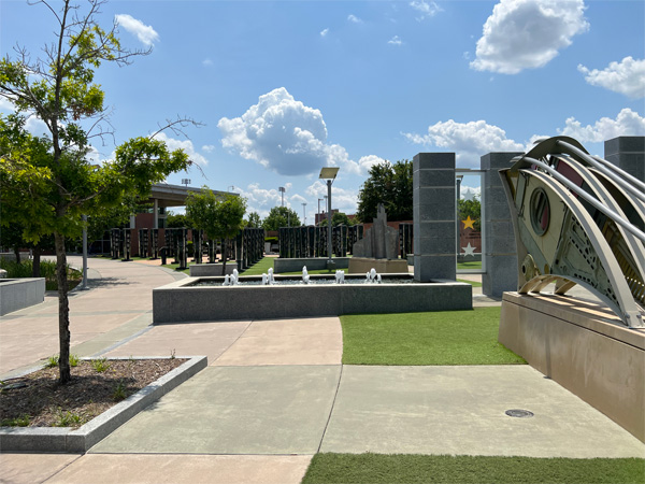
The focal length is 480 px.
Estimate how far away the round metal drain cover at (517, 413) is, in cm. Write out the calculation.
Edge pixels: (505, 412), (533, 414)
True size ~ 30.7 cm
Size in the image = sqrt((533 - 505)**2 + (414 - 412)**2) = 28 px
Depth = focal length * true size / size in the image = 480 * 30.7 / 28 = 526.3 cm
